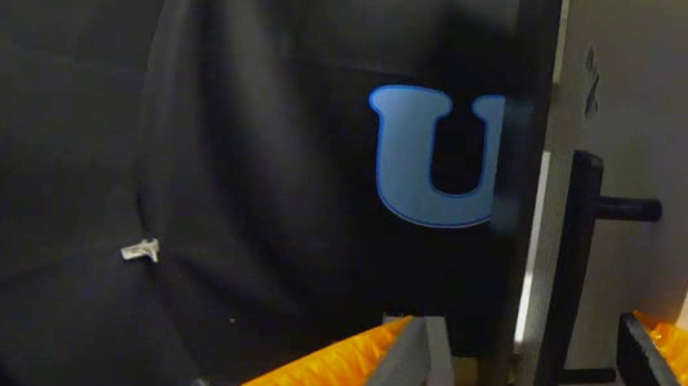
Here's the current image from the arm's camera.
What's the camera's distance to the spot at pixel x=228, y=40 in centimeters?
82.4 cm

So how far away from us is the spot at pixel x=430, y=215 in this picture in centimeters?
92.1 cm

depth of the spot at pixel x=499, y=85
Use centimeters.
82.0 cm

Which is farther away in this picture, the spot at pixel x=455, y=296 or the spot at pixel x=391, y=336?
the spot at pixel x=455, y=296

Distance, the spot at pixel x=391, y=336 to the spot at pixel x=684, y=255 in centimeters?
10.8 cm

